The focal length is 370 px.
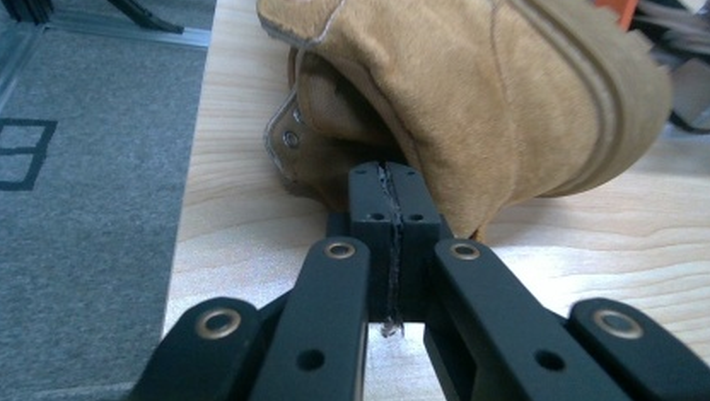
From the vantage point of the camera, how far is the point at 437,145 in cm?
12.0

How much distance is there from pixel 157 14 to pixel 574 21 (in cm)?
133.0

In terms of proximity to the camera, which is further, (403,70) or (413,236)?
(403,70)

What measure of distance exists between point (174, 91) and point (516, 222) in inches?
41.52

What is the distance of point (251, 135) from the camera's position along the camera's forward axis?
7.56 inches

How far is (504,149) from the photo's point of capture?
128mm

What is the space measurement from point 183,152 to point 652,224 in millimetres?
934

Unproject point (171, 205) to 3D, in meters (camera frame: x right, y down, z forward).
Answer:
(-0.414, 0.011, 0.836)

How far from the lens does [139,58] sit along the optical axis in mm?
1050

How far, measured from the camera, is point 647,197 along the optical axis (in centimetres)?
24.1

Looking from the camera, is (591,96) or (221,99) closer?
(591,96)

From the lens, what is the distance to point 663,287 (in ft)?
0.66

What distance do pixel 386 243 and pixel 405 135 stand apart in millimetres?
43

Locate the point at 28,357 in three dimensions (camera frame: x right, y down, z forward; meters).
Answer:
(-0.558, 0.268, 0.633)

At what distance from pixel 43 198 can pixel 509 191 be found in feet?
3.16

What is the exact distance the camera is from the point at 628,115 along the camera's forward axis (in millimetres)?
147

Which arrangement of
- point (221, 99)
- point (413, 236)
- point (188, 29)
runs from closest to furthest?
point (413, 236), point (221, 99), point (188, 29)

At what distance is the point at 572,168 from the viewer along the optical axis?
0.15 metres

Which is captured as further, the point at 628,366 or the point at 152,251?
the point at 152,251

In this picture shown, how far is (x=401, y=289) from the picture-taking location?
0.09 m

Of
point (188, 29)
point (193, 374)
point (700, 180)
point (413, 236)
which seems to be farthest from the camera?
point (188, 29)

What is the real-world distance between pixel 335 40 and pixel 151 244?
0.80 meters

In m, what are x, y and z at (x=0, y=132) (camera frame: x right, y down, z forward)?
(-0.805, -0.156, 0.842)
